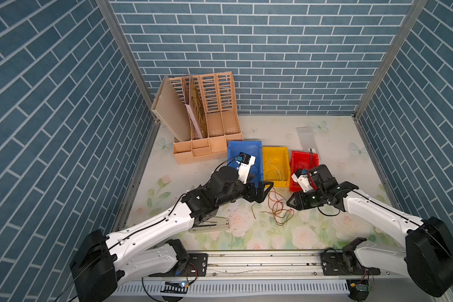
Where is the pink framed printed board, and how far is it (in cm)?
(194, 108), 90.6 cm
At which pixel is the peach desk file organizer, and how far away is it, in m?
(215, 93), 1.119 m
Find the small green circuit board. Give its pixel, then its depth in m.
(363, 287), 0.717 m
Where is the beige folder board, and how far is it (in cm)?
(168, 103), 99.0 cm
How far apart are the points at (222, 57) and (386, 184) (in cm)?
99.1
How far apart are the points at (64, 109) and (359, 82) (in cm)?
124.6
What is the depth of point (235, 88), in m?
1.14
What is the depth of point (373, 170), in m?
1.02
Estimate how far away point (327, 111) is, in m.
1.27
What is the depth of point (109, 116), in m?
0.85
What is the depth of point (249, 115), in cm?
126.6
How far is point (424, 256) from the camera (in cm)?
41.0
